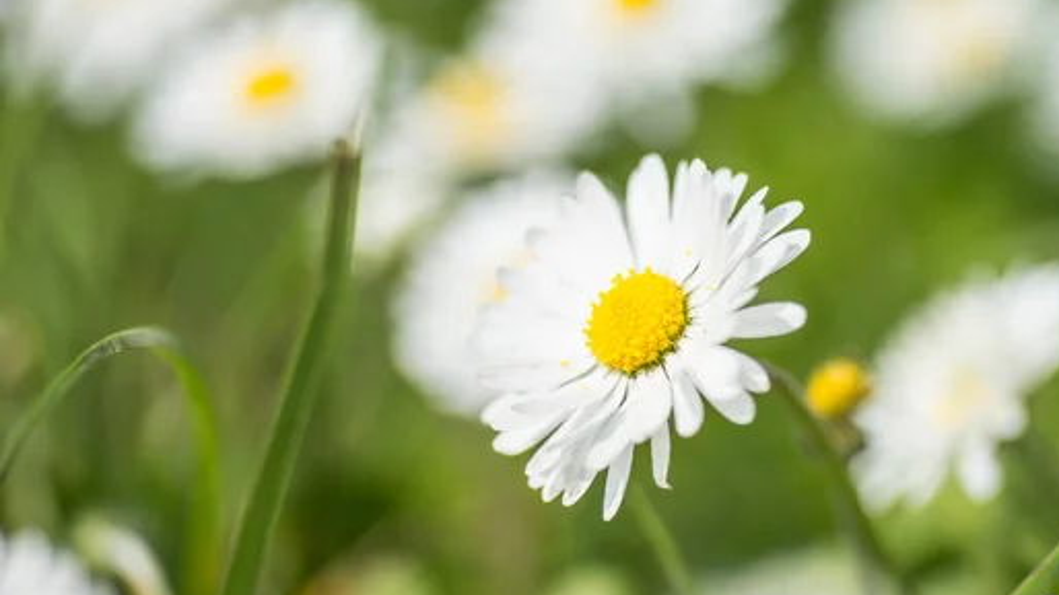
Operator: Does the white daisy at pixel (633, 322) fit in 5 cm of space side to side? Format: JSON
Robot: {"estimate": true}
Operator: How far into the scene is the white daisy at pixel (633, 322), counting from the camera, in centimetres? Format: JSON
Robot: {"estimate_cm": 17}
